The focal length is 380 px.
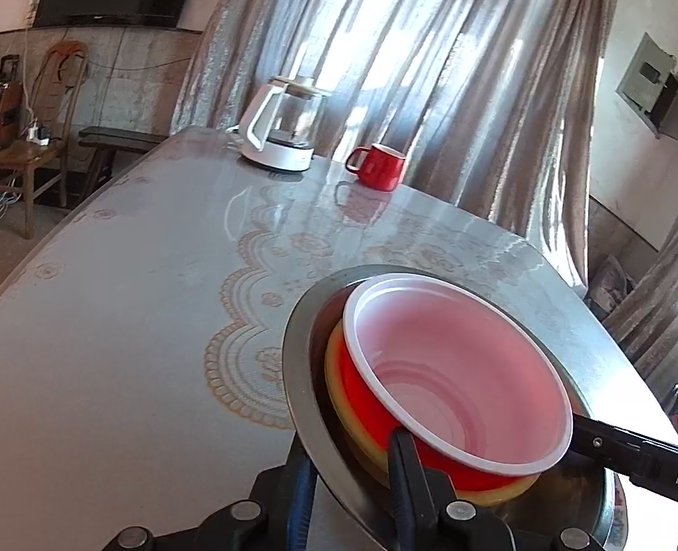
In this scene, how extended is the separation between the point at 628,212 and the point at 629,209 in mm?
30

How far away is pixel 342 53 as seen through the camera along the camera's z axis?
5.295 feet

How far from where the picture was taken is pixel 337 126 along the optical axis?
70.51 inches

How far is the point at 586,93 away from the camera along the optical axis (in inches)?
62.37

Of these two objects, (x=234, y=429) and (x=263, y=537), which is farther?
(x=234, y=429)

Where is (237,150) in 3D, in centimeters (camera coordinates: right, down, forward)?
(-19.9, -25.1, 70.3)

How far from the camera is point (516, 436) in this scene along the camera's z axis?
0.14 metres

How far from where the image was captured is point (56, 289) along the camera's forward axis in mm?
254

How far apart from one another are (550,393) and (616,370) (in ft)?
1.89

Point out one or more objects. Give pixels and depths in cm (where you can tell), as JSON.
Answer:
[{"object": "yellow bowl", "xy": [334, 367], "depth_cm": 12.9}, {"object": "white glass kettle", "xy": [282, 124]}, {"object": "steel bowl", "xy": [302, 364], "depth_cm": 12.9}, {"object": "wooden chair", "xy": [29, 154]}, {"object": "red mug", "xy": [377, 167], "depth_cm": 77.1}, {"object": "table", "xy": [109, 339], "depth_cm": 23.7}]

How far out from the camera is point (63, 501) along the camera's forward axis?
133mm

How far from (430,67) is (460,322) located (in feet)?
6.14

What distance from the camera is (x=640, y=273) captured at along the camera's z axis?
2234 mm

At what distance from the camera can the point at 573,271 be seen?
1.96m

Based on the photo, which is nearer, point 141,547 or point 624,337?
point 141,547

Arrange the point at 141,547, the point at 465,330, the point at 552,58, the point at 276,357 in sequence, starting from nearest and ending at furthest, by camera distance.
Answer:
the point at 141,547, the point at 465,330, the point at 276,357, the point at 552,58

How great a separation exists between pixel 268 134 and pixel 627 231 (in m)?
2.92

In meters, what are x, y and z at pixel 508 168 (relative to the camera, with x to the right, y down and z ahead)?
(0.858, -0.583, 1.771)
